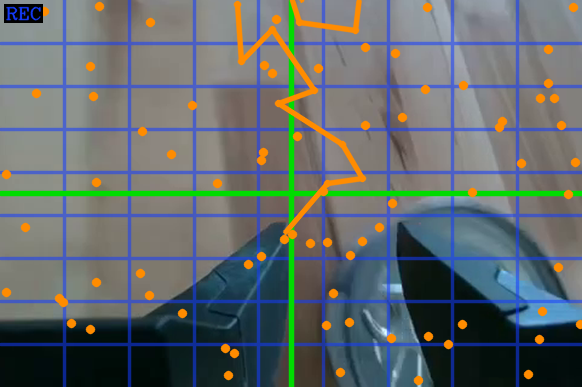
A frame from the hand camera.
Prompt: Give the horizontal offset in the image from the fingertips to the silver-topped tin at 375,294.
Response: 1.4 centimeters right

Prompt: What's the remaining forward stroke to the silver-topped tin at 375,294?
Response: 3.3 centimeters

